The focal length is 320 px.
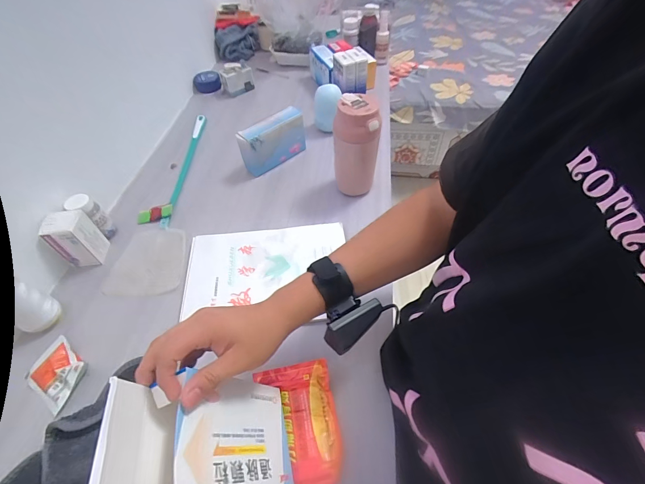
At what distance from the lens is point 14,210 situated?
70.35 inches

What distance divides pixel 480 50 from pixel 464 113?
56.3 centimetres

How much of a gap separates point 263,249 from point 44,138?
1759mm

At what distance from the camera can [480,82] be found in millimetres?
1531

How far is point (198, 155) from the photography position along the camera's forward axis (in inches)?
29.13

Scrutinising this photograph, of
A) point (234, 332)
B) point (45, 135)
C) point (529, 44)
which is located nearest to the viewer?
point (234, 332)

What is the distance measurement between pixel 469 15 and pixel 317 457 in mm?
2631

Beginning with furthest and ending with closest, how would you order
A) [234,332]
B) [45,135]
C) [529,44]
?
[529,44] → [45,135] → [234,332]

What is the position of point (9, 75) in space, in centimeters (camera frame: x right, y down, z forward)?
(-133.3, -70.7, 136.7)

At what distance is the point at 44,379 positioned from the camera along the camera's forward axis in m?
0.42

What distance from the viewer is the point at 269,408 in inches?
14.32

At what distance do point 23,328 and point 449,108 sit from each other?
1.55 m

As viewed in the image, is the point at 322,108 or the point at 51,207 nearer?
the point at 322,108

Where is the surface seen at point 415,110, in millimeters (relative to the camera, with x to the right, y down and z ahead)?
(428, -603, 1473)

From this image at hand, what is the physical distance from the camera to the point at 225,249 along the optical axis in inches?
21.36

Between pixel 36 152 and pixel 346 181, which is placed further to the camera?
pixel 36 152

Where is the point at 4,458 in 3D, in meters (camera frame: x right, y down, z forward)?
(-0.372, 0.253, 0.376)

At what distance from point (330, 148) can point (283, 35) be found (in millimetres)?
432

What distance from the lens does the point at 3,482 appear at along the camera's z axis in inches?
13.89

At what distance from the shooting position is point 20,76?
53.96 inches

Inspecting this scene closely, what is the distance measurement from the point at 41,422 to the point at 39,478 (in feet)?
0.24

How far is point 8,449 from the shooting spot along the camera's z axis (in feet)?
1.26

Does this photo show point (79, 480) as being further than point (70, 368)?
No
